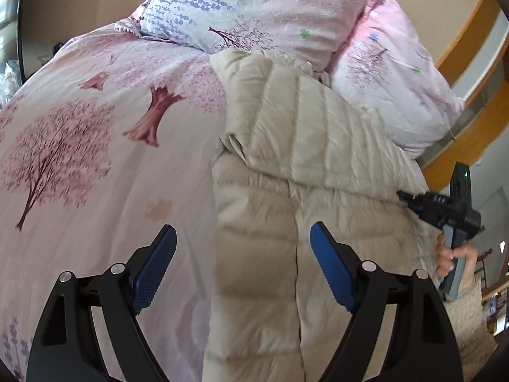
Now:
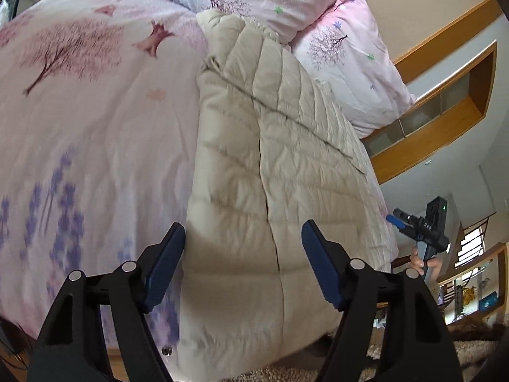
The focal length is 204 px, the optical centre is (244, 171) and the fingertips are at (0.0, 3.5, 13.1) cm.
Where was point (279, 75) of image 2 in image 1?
[323, 134]
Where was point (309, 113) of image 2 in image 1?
[363, 175]
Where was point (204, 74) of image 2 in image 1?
[221, 163]
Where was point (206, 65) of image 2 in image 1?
[224, 147]
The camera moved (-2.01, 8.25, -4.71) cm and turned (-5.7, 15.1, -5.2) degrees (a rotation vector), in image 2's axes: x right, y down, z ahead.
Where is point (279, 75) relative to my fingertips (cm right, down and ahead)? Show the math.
Same point in image 1: (323, 134)
Lens distortion: too large to triangulate
Estimated depth ≈ 28.1 cm
Right of the camera ≈ 5.2 cm
Down from the camera ≈ -14.3 cm
Offset = (right, down, depth) - fingertips = (5.2, -14.3, 28.1) - (0.0, 3.5, 13.1) = (5.2, -17.8, 15.0) cm
Would closing now pinch that exact spot? no
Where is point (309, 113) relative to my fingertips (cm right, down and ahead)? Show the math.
Same point in image 1: (363, 175)
Lens distortion: too large to triangulate
Estimated depth ≈ 31.3 cm
Right of the camera ≈ 10.6 cm
Down from the camera ≈ -9.4 cm
Offset = (right, down, depth) - fingertips = (10.6, -9.4, 31.3) - (0.0, 3.5, 13.1) = (10.6, -12.9, 18.2) cm
Would closing now pinch that exact spot? no
